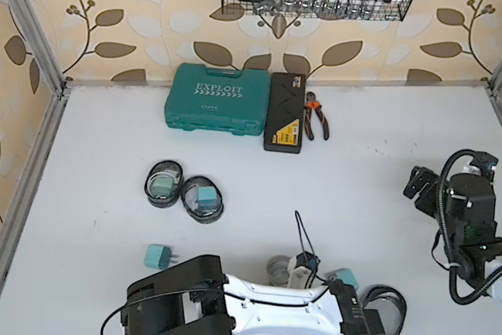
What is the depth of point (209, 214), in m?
0.962
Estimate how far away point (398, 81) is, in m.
1.266
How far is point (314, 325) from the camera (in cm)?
54.6
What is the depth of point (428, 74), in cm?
125.2
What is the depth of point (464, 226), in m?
0.683
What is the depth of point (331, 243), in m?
0.931
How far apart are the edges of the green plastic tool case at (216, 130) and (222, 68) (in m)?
0.196
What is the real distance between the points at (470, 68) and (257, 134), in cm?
61.1
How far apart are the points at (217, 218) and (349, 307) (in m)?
0.428
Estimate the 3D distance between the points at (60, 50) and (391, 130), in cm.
86.3
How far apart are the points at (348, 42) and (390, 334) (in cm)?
66.9
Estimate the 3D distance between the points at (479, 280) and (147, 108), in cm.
84.9
